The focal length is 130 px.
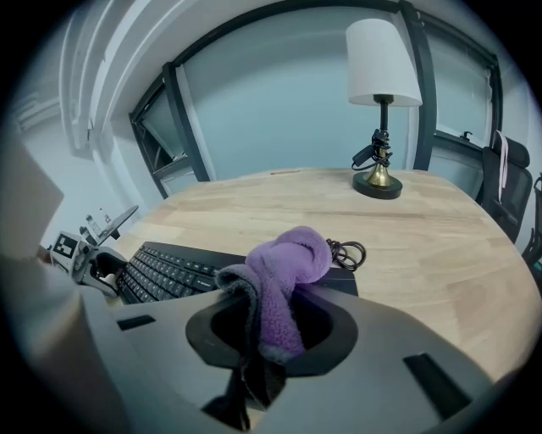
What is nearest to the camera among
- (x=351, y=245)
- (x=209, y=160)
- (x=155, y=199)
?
(x=351, y=245)

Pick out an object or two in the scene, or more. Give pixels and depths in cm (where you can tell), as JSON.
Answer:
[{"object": "table lamp", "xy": [382, 102]}, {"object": "coiled cable", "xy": [345, 252]}, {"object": "keyboard", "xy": [165, 272], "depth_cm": 15.4}, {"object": "cloth", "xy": [288, 263], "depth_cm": 8.9}]

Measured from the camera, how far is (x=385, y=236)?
159 millimetres

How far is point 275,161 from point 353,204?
2.406 feet

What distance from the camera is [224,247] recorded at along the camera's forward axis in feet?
0.70

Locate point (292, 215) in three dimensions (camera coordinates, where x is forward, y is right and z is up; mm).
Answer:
(250, 39, 5)

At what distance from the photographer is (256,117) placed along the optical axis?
2.299 feet

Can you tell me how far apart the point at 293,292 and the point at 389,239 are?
0.18 metres

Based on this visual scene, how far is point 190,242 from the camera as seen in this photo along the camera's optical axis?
0.806 feet

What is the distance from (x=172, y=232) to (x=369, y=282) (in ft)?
1.40

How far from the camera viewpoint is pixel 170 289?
13.1 centimetres

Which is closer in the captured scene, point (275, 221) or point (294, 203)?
point (275, 221)

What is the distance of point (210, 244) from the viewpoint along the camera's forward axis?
0.23 m

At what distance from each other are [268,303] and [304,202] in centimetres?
24.0

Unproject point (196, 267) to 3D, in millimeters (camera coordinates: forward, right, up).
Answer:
(153, -104, -67)

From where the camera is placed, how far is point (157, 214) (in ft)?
1.47

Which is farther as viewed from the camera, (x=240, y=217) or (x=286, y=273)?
(x=240, y=217)

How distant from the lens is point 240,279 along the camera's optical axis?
7.7 centimetres
